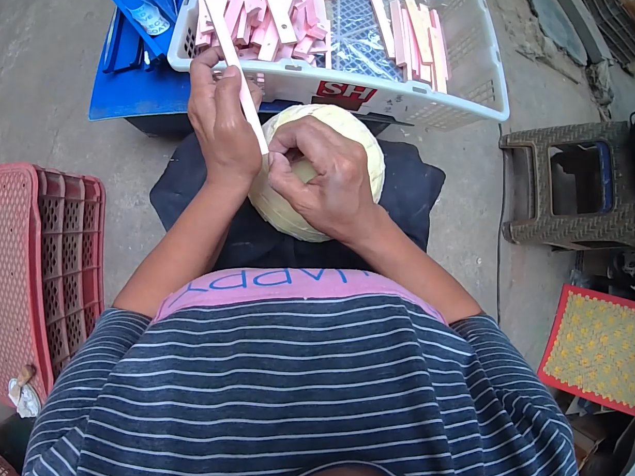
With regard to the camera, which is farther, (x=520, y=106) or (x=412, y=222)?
(x=520, y=106)

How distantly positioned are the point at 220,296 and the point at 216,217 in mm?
76

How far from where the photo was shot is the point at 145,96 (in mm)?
463

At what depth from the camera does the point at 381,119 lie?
535mm

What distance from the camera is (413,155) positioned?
435 millimetres

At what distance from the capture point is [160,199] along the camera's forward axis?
0.419 m

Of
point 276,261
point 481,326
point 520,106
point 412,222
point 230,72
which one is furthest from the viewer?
point 520,106

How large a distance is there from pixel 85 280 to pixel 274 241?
0.607m

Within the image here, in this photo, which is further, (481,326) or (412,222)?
(412,222)

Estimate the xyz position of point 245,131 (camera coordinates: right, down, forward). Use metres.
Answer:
(-0.051, -0.078, 0.218)

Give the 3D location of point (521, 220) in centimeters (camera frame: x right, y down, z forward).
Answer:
(64.0, -5.6, 83.9)

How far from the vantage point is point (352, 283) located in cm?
22.7

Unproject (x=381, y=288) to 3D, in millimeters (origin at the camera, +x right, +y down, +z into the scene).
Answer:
(46, 36, 222)

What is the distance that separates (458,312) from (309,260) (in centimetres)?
19.5

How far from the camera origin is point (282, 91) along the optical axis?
0.463 meters

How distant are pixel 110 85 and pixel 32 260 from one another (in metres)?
0.385

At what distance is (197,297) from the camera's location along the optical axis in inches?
8.31

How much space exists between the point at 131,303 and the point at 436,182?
0.456 metres

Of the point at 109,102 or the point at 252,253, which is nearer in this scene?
the point at 252,253

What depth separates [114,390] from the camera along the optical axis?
5.51 inches

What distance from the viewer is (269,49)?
0.364 meters

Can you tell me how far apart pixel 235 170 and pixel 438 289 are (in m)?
0.224

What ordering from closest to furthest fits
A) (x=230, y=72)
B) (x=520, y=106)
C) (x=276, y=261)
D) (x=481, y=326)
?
(x=230, y=72) → (x=481, y=326) → (x=276, y=261) → (x=520, y=106)
